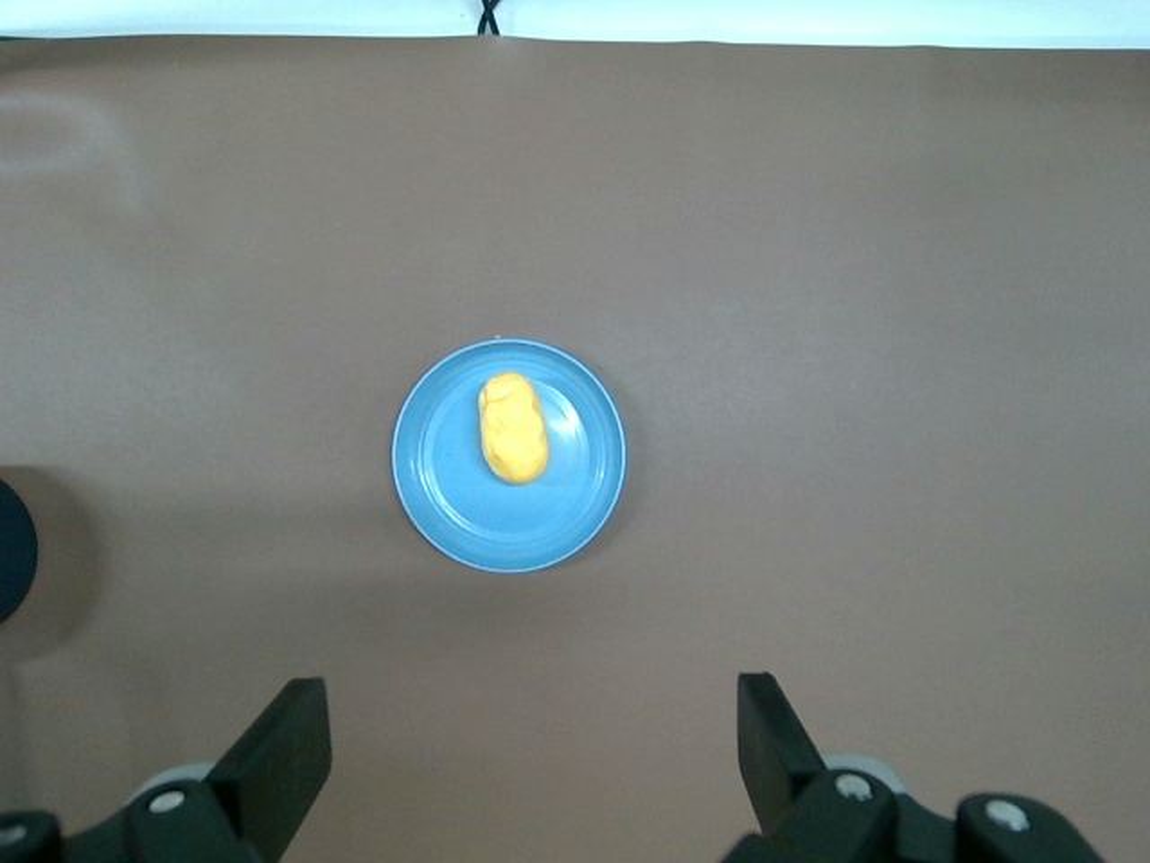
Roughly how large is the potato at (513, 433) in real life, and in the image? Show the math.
True span ≈ 9.4 cm
Opposite edges: (506, 372), (520, 484)
Apparent span = √((520 − 506)² + (484 − 372)²) = 113 px
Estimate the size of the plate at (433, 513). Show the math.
True span ≈ 20.1 cm
Opposite edges: (426, 538), (591, 373)
Apparent span = √((591 − 426)² + (538 − 373)²) = 233 px
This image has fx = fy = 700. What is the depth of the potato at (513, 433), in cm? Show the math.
Depth = focal length × true span / apparent span = 700 × 9.4 / 113 = 58.2 cm
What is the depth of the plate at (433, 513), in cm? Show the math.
Depth = focal length × true span / apparent span = 700 × 20.1 / 233 = 60.4 cm
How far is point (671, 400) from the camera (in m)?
0.614
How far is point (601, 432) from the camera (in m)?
0.607
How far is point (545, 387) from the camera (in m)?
0.611
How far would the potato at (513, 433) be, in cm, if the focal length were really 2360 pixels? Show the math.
Depth = focal length × true span / apparent span = 2360 × 9.4 / 113 = 196.3 cm
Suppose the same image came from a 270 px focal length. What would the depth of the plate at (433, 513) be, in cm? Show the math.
Depth = focal length × true span / apparent span = 270 × 20.1 / 233 = 23.3 cm
